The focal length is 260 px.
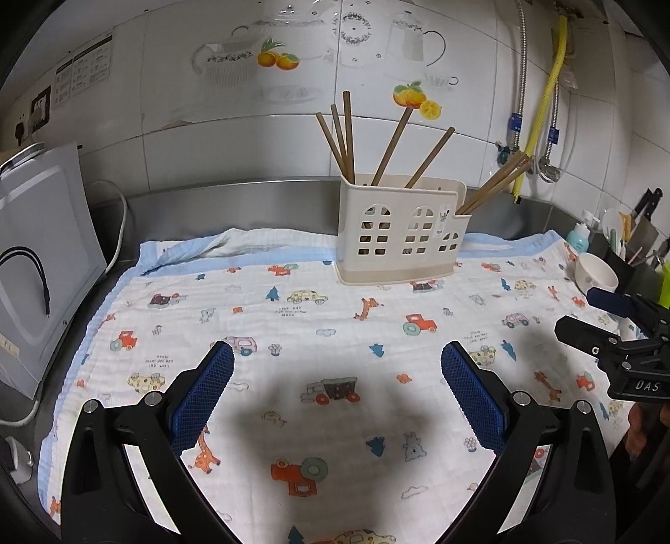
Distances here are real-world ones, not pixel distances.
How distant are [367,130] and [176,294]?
1.284ft

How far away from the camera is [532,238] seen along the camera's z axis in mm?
514

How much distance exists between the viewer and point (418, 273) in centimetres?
37.2

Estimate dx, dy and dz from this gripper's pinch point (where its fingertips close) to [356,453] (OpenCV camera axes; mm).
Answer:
(15, 114, 41)

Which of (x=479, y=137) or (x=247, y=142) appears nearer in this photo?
(x=247, y=142)

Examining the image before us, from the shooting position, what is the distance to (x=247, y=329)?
27.6cm

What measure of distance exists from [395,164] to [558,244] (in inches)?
17.48

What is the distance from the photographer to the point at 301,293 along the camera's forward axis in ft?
1.10

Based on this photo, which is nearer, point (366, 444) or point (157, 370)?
point (366, 444)

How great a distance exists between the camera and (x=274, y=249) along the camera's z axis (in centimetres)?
40.6

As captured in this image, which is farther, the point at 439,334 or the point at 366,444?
the point at 439,334

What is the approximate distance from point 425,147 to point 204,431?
0.52 m

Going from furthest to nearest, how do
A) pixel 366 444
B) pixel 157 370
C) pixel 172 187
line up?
1. pixel 172 187
2. pixel 157 370
3. pixel 366 444

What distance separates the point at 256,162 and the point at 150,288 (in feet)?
0.86

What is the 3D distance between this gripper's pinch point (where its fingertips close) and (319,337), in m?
0.15

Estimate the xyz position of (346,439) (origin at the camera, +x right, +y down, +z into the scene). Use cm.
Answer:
(0.7, 14.1, 18.2)

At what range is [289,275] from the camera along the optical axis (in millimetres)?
365

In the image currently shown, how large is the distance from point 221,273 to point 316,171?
22.7cm

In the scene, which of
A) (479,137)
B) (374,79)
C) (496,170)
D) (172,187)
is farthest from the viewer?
(496,170)

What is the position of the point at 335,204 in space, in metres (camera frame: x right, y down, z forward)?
(-0.003, -0.112, 0.421)

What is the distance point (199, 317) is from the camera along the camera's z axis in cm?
28.2

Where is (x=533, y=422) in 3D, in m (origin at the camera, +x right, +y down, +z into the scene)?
(0.057, 0.044, 0.049)

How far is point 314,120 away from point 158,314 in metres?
0.37

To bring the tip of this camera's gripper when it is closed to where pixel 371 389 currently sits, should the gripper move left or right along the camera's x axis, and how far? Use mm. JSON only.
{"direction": "right", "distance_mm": 32}

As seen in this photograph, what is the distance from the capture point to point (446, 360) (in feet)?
0.34

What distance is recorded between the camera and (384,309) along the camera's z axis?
32.1 cm

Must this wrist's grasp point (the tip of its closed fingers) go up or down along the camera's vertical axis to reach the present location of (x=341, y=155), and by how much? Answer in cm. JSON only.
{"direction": "up", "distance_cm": 17.3}
